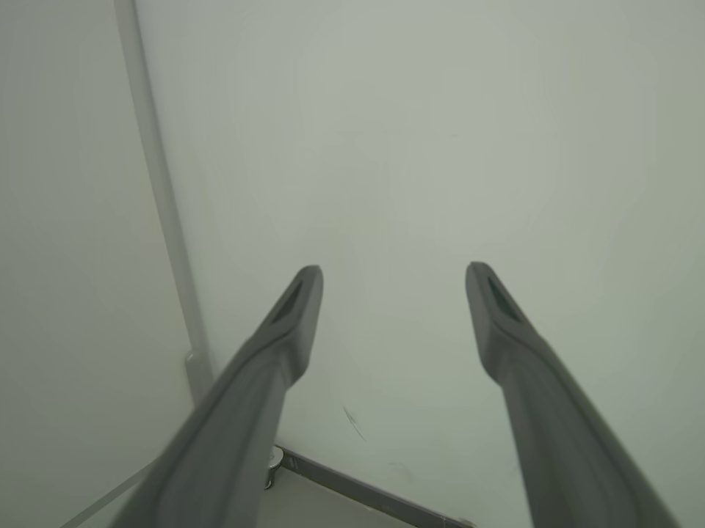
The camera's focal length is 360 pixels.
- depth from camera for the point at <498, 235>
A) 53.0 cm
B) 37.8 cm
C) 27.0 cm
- B
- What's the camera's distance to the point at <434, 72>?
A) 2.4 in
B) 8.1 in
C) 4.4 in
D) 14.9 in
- D
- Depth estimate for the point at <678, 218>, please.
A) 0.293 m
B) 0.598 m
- A
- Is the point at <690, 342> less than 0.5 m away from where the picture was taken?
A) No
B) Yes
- B
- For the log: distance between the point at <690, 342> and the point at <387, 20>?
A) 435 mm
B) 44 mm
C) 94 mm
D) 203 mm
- A
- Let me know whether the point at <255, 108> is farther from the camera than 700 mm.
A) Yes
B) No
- B
